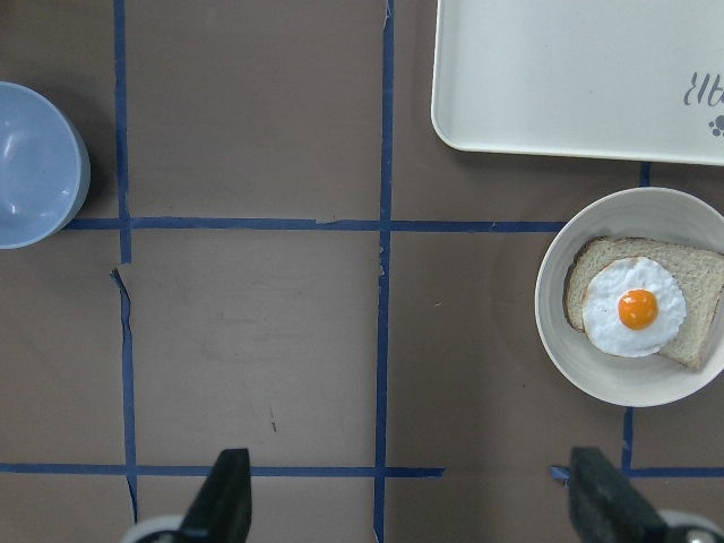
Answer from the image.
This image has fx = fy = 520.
The straight-line distance between the gripper tips and the bread is 17 inches.
